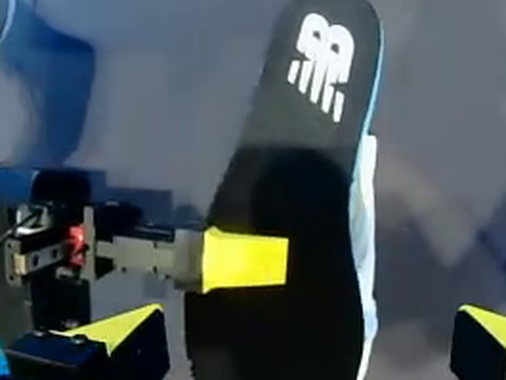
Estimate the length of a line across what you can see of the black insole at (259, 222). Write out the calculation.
Physical size ~ 6.6 cm
Edge pixels: (208, 219), (349, 228)
Apparent size = sqrt((349 - 208)**2 + (228 - 219)**2) = 141 px
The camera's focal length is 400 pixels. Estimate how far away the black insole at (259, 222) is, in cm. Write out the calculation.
Depth = focal length * physical size / apparent size = 400 * 6.6 / 141 = 18.7 cm
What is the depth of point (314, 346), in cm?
17.7
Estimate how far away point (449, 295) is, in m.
0.393
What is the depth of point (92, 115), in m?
0.430
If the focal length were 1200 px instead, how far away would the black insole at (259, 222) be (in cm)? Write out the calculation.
Depth = focal length * physical size / apparent size = 1200 * 6.6 / 141 = 56.2 cm
